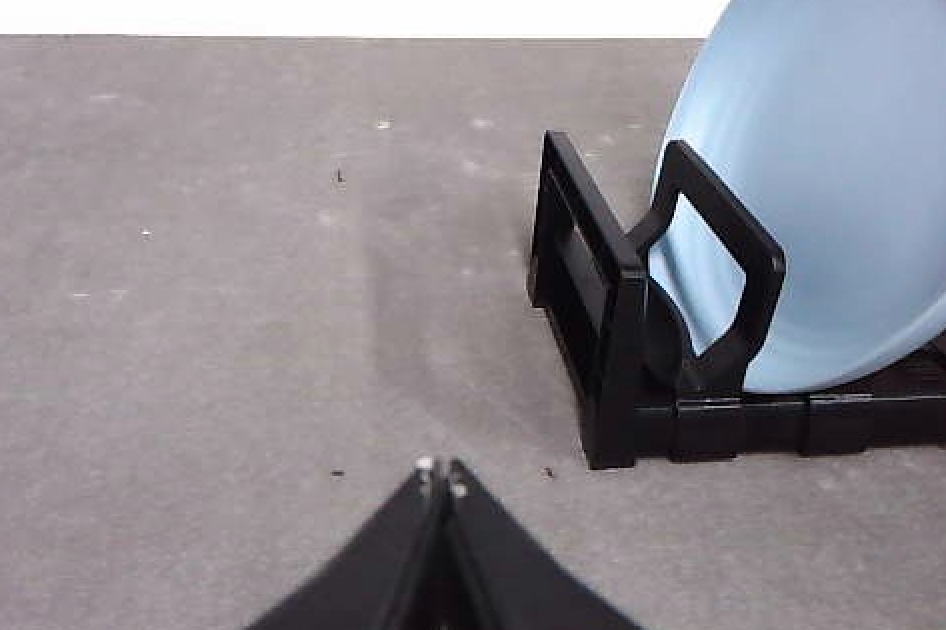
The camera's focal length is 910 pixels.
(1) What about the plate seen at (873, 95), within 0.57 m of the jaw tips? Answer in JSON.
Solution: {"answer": true}
